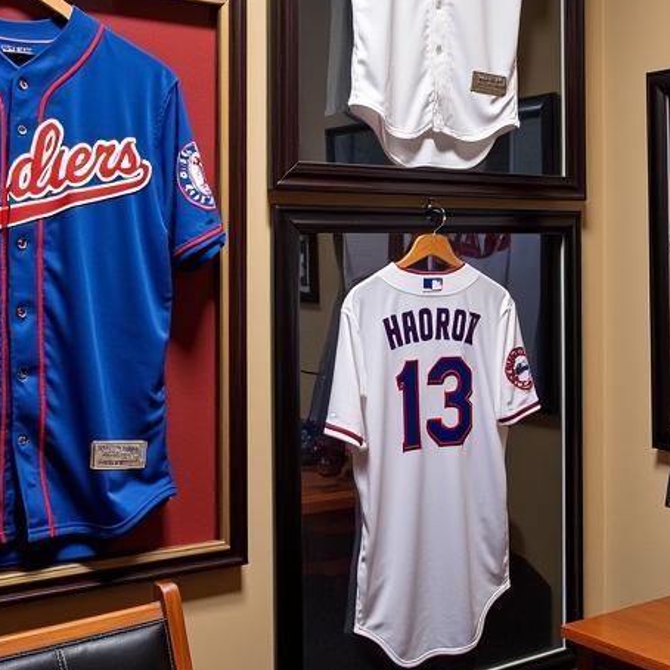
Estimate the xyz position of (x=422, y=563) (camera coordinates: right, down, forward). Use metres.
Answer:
(0.23, 0.59, 2.81)

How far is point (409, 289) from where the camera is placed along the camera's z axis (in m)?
2.78

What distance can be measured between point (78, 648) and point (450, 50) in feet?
5.63

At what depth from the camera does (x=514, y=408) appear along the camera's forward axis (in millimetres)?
2922

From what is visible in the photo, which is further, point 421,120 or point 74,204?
point 421,120

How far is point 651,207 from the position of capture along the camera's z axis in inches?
116

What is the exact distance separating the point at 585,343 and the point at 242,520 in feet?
3.92

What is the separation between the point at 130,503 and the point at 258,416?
1.30 feet

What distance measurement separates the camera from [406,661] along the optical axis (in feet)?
9.16

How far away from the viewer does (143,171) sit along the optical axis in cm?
235

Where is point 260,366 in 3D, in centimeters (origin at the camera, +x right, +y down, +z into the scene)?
(-17, 7, 259)

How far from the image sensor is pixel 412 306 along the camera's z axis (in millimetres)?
2781

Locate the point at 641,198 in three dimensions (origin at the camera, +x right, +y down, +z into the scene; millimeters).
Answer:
(880, -392, 3015)

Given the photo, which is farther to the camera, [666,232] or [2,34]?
[666,232]

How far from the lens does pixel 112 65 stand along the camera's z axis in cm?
231

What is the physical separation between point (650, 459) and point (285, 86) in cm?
147

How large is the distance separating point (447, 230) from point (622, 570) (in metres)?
1.15

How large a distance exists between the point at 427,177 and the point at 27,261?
1040 millimetres

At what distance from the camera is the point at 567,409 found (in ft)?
10.1

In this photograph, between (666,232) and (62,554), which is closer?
(62,554)

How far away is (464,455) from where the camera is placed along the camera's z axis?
112 inches
